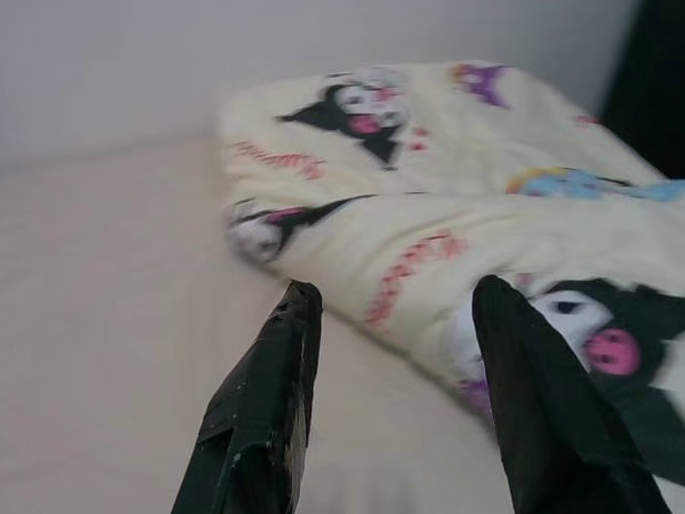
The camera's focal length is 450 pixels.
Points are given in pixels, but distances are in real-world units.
How far is the point at <386, 500> away from the point at <402, 94>? 0.665m
The point at <304, 161> nearer to the lens than the point at <402, 94>? (Y/N) Y
What's the depth of the point at <355, 495> in this frame? 0.411m
Camera-wise, the point at <632, 260> or the point at <334, 315>, which is closer? the point at <632, 260>
How far away from the viewer does the point at <34, 165> sit? 0.857m
Would you say the point at <386, 500> lies more than 0.7m from where the camera is? (Y/N) N
How far would I have to move to get from the point at <34, 165> to the point at <632, 260> in a straight line? 0.977m
